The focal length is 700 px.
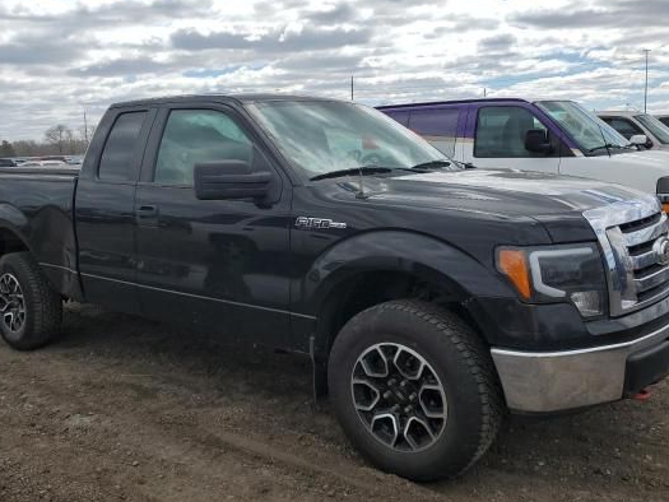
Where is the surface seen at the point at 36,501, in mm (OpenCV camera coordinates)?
(-1365, 1146, 3205)

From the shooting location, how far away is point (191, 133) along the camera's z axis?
4.40 meters

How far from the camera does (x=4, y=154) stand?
212 ft

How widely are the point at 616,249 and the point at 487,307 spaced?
645 millimetres

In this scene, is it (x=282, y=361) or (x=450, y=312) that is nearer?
(x=450, y=312)

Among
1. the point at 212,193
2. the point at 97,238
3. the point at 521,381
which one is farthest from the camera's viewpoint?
the point at 97,238

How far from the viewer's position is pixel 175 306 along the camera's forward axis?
14.2ft

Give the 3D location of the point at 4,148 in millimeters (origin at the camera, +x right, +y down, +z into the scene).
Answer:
(-32082, -9969, 66982)

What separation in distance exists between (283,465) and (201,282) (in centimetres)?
119

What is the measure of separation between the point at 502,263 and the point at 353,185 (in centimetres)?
101

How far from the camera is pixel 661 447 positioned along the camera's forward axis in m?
3.71

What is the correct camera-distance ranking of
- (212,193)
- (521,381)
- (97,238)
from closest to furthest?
(521,381)
(212,193)
(97,238)

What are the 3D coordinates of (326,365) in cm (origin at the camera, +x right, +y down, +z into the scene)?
(-4, 61, 375)

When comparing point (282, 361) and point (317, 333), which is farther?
point (282, 361)

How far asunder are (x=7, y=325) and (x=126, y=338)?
37.4 inches

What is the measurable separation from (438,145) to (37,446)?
6.18m

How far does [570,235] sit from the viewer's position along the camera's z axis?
304 centimetres

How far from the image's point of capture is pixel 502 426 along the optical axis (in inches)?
157

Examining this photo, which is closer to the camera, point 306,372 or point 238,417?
point 238,417

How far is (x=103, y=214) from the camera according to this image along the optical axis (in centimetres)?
468

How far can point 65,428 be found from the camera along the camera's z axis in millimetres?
4032

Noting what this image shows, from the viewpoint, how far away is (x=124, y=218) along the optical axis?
453cm

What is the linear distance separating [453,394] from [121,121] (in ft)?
10.1
